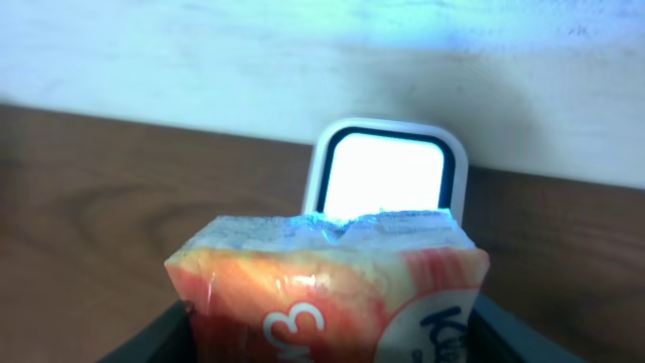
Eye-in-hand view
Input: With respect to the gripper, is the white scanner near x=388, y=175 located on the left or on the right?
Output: Hmm, right.
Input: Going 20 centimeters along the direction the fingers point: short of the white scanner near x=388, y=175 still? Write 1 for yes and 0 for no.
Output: 0
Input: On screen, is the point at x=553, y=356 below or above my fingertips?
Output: In the image, the point at x=553, y=356 is below the fingertips.
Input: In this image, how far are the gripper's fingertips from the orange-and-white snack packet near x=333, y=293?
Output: That's about 1.4 inches.
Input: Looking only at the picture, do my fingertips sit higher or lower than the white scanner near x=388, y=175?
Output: In the picture, the fingertips appear lower than the white scanner near x=388, y=175.
